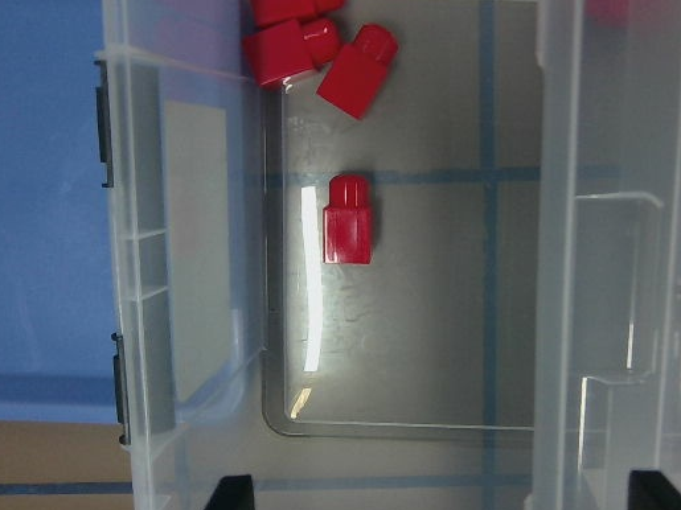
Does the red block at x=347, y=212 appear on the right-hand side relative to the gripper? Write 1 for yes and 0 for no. 0
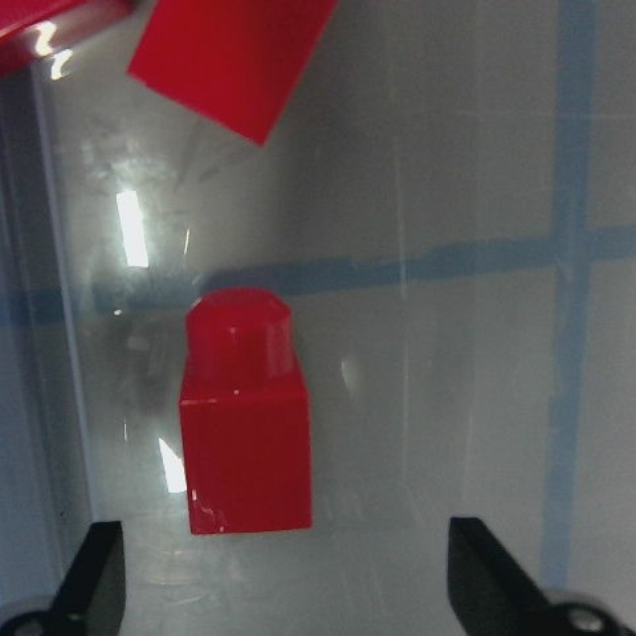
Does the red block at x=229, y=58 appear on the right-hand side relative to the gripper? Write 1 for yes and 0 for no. 0
